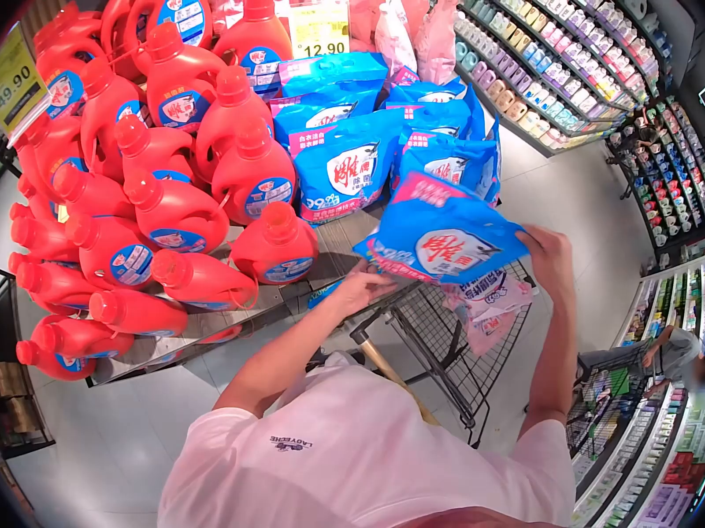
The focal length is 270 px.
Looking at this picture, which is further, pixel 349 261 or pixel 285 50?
pixel 349 261

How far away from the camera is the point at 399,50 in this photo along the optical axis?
50.2 cm

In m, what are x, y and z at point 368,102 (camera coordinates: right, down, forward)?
(0.038, -0.410, 0.599)

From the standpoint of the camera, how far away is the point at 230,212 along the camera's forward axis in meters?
0.583

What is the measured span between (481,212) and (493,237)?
0.209ft

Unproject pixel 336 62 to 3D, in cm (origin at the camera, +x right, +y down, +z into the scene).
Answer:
(-4.1, -46.2, 49.6)

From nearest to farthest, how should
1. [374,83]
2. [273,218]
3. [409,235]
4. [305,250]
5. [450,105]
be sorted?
1. [273,218]
2. [409,235]
3. [305,250]
4. [374,83]
5. [450,105]

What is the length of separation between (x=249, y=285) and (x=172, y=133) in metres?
0.367

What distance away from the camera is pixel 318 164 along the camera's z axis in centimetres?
53.6

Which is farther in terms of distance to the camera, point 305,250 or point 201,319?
point 201,319

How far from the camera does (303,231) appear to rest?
1.551 feet

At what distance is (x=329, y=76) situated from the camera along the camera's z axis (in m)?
0.507

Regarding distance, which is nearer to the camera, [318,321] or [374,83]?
[318,321]

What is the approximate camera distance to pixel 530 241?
34.6cm

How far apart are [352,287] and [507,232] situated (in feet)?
0.990

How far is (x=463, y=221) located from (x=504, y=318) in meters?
0.906

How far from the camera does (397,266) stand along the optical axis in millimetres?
544

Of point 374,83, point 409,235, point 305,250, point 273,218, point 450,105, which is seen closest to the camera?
point 273,218

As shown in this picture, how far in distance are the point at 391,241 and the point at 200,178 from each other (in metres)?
0.449

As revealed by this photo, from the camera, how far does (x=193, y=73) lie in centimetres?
33.4

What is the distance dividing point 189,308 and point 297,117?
530 mm

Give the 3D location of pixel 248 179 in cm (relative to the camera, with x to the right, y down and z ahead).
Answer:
(-19.0, -15.3, 45.5)

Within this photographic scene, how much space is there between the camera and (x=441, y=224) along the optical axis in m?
0.402
